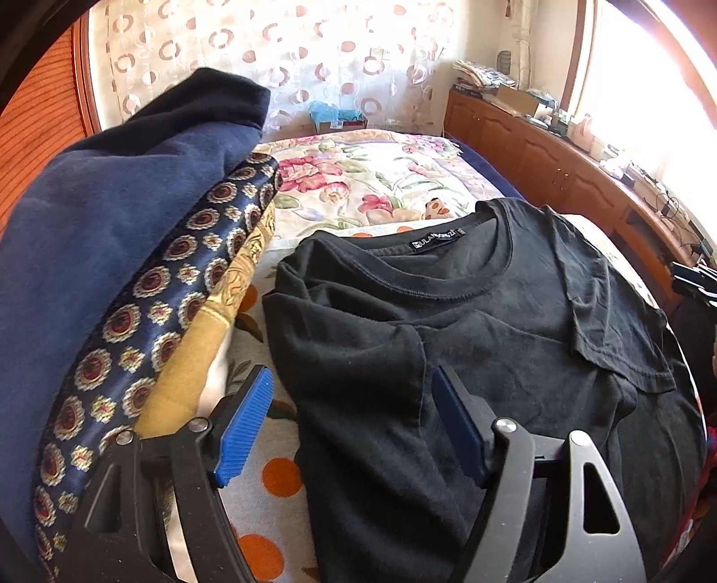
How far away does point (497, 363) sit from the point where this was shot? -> 0.152 metres
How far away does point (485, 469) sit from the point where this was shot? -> 0.055 metres
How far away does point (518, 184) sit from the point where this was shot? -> 1.309 metres
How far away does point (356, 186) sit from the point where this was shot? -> 0.789 metres
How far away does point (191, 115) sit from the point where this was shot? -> 0.104 metres
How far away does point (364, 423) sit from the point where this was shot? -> 0.121 metres
